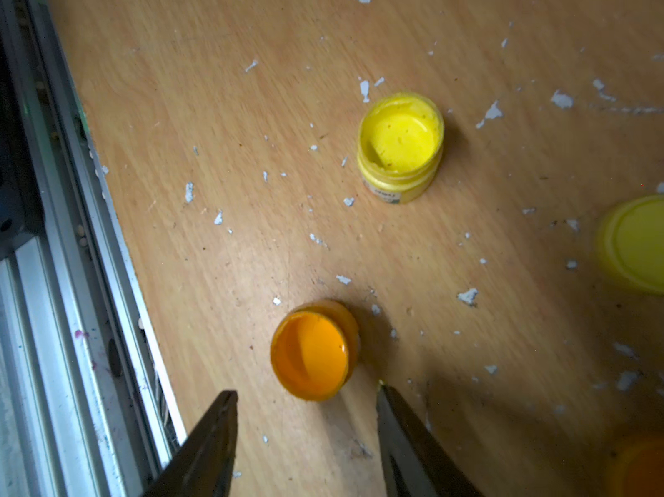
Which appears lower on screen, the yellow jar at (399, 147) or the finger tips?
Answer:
the finger tips
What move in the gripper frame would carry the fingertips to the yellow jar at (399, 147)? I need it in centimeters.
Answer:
3.7 to the right, 7.1 up, 4.7 forward
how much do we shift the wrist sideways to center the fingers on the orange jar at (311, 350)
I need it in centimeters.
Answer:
0.4 to the right
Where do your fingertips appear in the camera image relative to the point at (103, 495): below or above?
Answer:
above
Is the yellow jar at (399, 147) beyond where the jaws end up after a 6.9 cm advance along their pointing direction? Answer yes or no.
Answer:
no
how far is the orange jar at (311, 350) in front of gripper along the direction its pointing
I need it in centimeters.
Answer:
1.5
